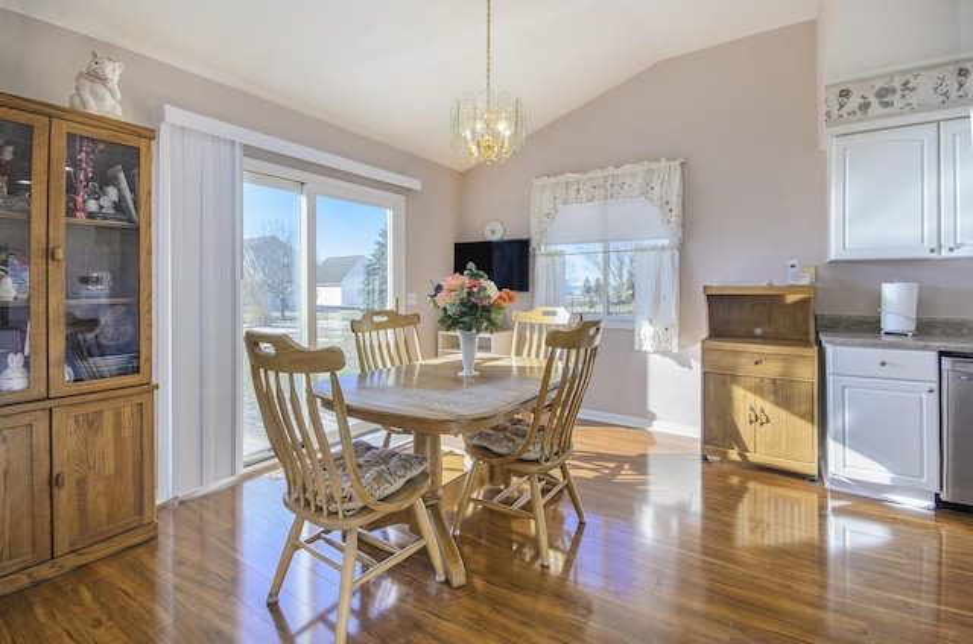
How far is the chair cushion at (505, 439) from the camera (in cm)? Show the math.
Edge pixels: (465, 436), (541, 450)
Physical size ≈ 37.5 cm
Size in pixels = √((541 - 465)² + (450 - 436)²) = 77 px
Focal length ≈ 480 px
Distance from the camera = focal length × physical size / size in pixels = 480 × 37.5 / 77 = 233.8 cm
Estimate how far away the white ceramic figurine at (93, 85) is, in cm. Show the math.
Edge pixels: (95, 50), (95, 114)
Physical size ≈ 29.2 cm
Size in pixels = 114 - 50 = 64 px
Distance from the camera = focal length × physical size / size in pixels = 480 × 29.2 / 64 = 219.0 cm
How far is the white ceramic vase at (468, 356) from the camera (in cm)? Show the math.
Edge pixels: (468, 330), (468, 377)
Physical size ≈ 24.5 cm
Size in pixels = 377 - 330 = 47 px
Distance from the camera = focal length × physical size / size in pixels = 480 × 24.5 / 47 = 250.2 cm
